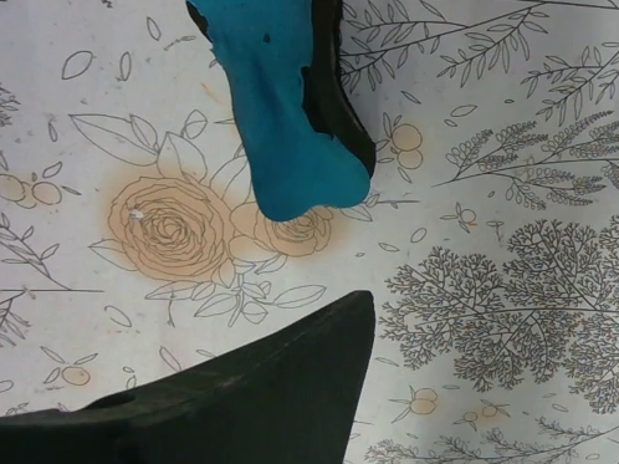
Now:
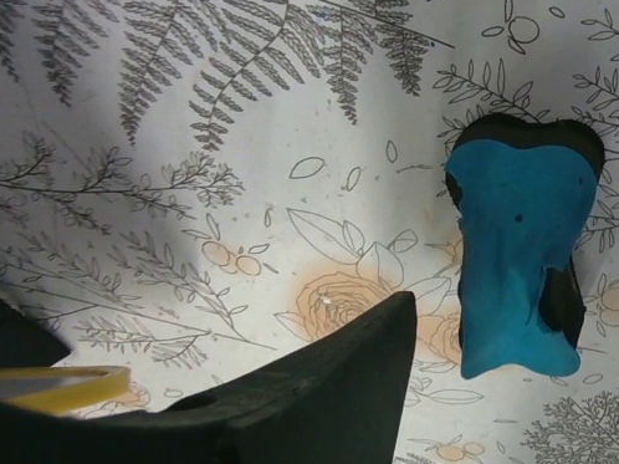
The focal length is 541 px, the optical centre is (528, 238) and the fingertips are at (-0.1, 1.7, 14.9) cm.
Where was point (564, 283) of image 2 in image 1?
[324, 85]
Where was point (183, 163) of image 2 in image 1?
out of view
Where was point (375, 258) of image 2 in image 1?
[173, 150]
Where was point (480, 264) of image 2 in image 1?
[244, 89]
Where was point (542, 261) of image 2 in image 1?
[297, 69]
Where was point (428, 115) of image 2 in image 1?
out of view
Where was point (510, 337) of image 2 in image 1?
[303, 175]
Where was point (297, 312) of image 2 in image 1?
[113, 237]
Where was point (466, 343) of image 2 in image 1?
[255, 178]
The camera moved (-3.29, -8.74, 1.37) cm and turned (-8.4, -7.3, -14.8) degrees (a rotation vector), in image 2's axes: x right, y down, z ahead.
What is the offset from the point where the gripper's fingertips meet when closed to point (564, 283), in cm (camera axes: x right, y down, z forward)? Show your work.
Same point in image 1: (324, 85)
Lens distortion: small
With the camera's turn undone = (324, 85) rotated by (8.4, 7.3, 14.8) degrees = (446, -38)
Shift in y = -38 − 283 = -321 px
Pixels from centre = -38 − 238 = -276 px
Depth = (focal length × move down − pixels from centre × move ahead) / shift = (541 × (-8.74) − (-276) × 1.37) / (-321) = (-4728.34 − (-378.12)) / (-321) = -4350.22 / (-321) = 13.6 cm
Right of the camera = (x − centre x) × depth / focal length = (564 − 528) × 13.6 / 541 = 0.9 cm
Down from the camera = (y − centre y) × depth / focal length = (283 − 238) × 13.6 / 541 = 1.1 cm
From the fingertips = (right, down, depth) − fingertips = (0.9, 1.1, 13.6) − (-0.1, 1.7, 14.9) = (1.0, -0.6, -1.3) cm
Between the fingers? maybe
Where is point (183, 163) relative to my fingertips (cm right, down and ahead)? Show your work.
Same point in image 1: out of view, so can't triangulate
Depth ≈ 15.4 cm
Right of the camera = (x − centre x) × depth / focal length = (183 − 528) × 15.4 / 541 = -9.8 cm
Down from the camera = (y − centre y) × depth / focal length = (163 − 238) × 15.4 / 541 = -2.1 cm
From the fingertips = (right, down, depth) − fingertips = (-9.8, -2.1, 15.4) − (-0.1, 1.7, 14.9) = (-9.7, -3.8, 0.5) cm
Between the fingers? no
